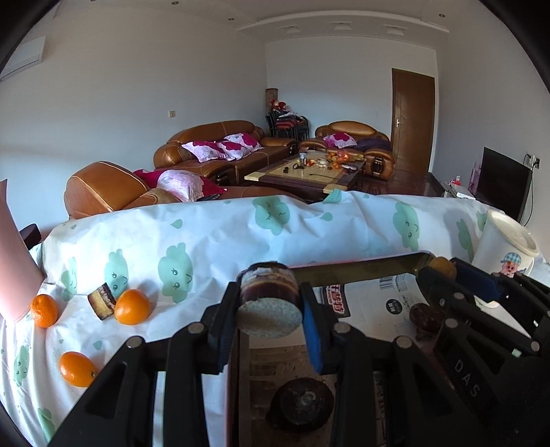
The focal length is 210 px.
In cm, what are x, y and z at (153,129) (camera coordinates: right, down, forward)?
(-140.4, -129.3, 205.2)

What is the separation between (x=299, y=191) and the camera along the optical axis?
4.699ft

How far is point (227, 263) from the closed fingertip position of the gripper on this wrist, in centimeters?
9.8

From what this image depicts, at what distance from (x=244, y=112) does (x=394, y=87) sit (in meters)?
2.962

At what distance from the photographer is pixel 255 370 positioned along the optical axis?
0.137m

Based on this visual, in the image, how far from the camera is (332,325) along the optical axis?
0.262ft

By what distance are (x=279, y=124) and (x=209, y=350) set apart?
13.352 ft

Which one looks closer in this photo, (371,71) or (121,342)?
(121,342)

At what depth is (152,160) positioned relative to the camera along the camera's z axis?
2181 millimetres

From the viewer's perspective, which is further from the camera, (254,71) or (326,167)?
(254,71)

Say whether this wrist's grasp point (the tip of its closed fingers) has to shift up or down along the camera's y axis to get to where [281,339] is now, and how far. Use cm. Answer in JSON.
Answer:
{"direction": "down", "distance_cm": 5.3}

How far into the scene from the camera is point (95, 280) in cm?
20.4

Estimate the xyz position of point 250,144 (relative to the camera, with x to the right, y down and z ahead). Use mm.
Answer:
(-260, -1285, 2778)

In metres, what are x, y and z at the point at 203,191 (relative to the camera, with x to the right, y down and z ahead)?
(-0.421, -0.284, 1.294)

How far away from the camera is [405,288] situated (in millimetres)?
189

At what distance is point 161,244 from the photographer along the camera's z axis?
8.56 inches

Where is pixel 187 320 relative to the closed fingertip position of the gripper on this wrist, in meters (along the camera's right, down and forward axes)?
(-0.075, 0.044, 0.042)

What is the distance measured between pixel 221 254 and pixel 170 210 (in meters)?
0.089

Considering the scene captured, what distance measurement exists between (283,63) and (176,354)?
16.149 ft

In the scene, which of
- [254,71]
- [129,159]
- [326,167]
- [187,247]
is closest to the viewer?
[187,247]

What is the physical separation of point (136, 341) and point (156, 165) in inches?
103.42

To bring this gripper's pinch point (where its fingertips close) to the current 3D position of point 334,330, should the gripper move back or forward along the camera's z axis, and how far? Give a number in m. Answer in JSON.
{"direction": "back", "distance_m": 0.054}

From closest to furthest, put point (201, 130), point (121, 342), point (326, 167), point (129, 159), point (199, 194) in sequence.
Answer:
1. point (121, 342)
2. point (199, 194)
3. point (326, 167)
4. point (129, 159)
5. point (201, 130)

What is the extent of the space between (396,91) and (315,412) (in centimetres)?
455.0

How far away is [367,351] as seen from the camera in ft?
0.204

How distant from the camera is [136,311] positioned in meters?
0.163

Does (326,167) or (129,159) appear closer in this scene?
(326,167)
